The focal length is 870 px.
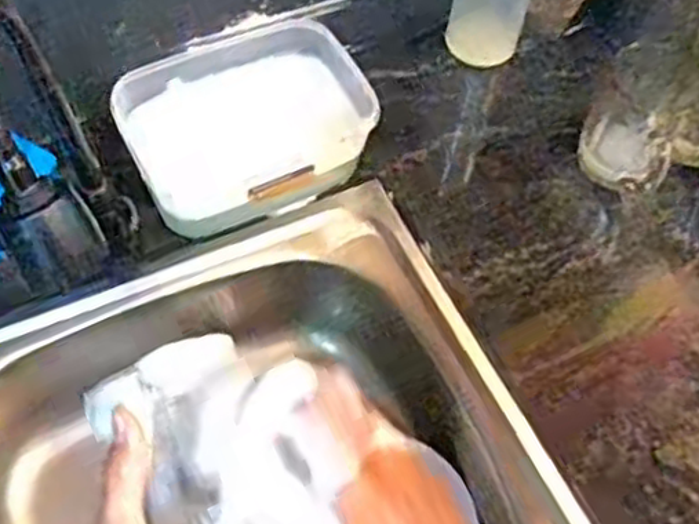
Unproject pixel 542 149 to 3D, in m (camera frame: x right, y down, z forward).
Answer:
(0.178, -0.106, 0.821)

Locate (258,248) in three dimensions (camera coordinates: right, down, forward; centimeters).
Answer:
(-7.9, -1.3, 74.4)

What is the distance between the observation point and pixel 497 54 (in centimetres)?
82.4

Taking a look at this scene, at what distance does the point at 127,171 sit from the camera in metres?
0.70

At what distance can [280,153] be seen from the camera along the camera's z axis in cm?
71.6

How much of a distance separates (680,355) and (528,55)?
354mm

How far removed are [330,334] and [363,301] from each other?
0.06m

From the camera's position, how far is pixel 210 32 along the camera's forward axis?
73.2 cm

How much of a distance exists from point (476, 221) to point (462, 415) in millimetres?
175

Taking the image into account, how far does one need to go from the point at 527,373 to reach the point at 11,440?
40.4cm

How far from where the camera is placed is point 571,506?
24.99 inches

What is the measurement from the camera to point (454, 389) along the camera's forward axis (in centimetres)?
67.9

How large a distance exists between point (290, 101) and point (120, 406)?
15.68 inches

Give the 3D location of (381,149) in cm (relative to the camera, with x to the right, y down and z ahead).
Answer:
(2.7, -10.2, 78.1)

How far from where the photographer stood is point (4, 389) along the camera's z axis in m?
0.68

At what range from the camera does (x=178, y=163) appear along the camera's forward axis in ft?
2.26

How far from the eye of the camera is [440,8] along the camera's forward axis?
31.19 inches

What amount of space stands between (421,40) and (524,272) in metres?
0.24
